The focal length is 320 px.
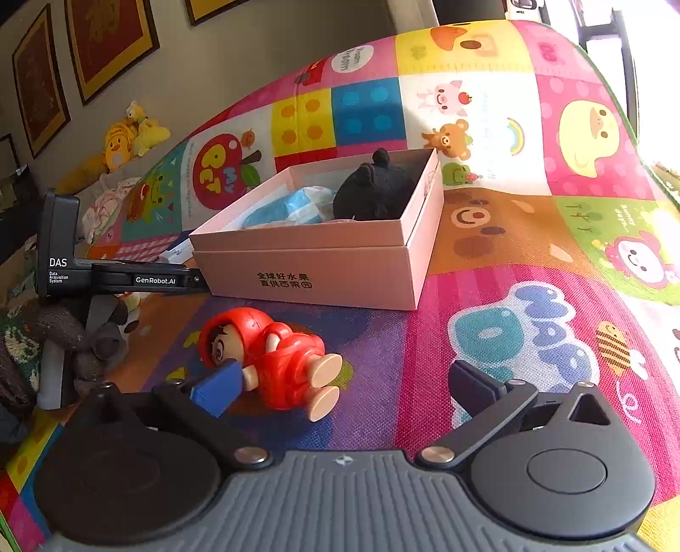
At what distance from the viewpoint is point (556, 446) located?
51 mm

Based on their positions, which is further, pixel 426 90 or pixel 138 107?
pixel 138 107

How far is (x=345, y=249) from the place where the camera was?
202 millimetres

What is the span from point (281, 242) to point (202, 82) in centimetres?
138.2

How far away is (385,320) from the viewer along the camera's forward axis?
215 millimetres

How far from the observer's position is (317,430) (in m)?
0.157

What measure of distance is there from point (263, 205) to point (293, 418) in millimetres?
267

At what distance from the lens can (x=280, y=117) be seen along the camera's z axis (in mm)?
429

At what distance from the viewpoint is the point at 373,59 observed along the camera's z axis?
382mm

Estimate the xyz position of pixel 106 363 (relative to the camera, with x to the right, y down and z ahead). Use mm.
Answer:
(-214, 70, 221)

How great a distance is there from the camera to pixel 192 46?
1.000 meters

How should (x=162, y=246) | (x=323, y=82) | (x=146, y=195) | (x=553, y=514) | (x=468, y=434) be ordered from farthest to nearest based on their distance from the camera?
(x=146, y=195) > (x=162, y=246) > (x=323, y=82) > (x=468, y=434) > (x=553, y=514)

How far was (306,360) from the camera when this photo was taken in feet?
0.501

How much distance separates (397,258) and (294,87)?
0.395m

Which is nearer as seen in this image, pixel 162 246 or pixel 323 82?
pixel 323 82

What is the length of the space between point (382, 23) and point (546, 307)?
4.103 ft

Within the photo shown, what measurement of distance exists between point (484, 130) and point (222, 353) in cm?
41.3

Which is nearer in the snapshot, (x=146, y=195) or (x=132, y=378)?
(x=132, y=378)

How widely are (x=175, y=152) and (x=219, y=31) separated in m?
0.978

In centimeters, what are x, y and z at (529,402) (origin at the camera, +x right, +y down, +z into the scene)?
(5.2, 3.2, 7.3)

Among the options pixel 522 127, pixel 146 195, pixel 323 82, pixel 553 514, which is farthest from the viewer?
pixel 146 195

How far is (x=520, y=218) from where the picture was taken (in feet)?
0.973

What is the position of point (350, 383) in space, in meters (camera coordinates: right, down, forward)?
(0.004, 0.056, 0.179)
